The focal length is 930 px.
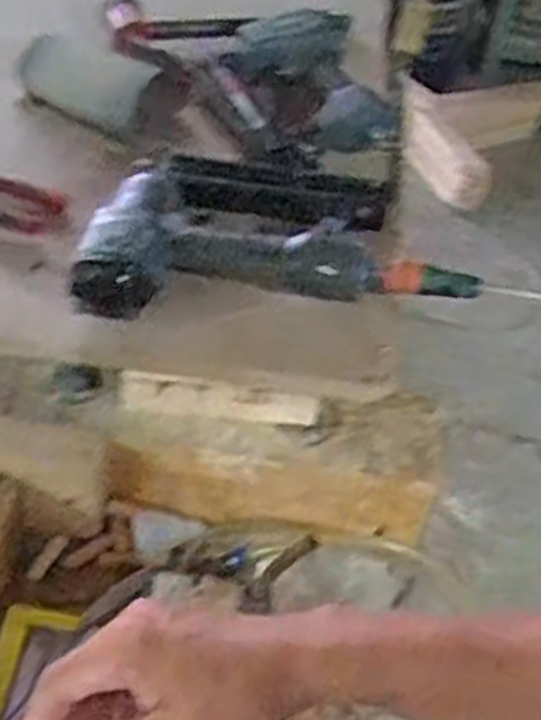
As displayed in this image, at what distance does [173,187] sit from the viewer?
797mm

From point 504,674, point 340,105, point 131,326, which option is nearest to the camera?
point 504,674

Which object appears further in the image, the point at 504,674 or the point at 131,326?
the point at 131,326

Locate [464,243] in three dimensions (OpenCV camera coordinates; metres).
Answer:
(0.542, -0.327, 2.612)

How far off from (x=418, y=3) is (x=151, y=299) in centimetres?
101.7

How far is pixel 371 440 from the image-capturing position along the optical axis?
0.751 metres

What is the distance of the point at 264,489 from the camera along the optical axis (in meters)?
0.759

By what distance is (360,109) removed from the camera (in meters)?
0.904

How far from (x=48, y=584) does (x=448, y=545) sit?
117.4 centimetres

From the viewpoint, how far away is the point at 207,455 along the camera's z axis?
747mm

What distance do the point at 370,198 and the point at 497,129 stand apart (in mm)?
2096

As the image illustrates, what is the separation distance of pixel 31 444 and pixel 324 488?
23.7cm

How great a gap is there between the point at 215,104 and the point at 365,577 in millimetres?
497

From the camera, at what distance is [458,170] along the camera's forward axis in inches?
97.75

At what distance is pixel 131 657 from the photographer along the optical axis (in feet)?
1.477

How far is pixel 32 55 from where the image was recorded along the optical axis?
100.0 cm

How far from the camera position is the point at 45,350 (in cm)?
69.8

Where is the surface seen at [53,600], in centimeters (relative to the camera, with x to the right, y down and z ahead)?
(-16.9, 18.7, 71.9)

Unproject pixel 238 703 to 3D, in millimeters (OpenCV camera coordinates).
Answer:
(-16, 164, 445)

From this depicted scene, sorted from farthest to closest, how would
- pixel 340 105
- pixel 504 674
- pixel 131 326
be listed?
pixel 340 105 > pixel 131 326 > pixel 504 674

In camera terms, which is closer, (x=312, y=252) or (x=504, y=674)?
(x=504, y=674)

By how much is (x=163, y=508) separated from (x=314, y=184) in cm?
30.8

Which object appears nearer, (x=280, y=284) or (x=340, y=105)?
(x=280, y=284)
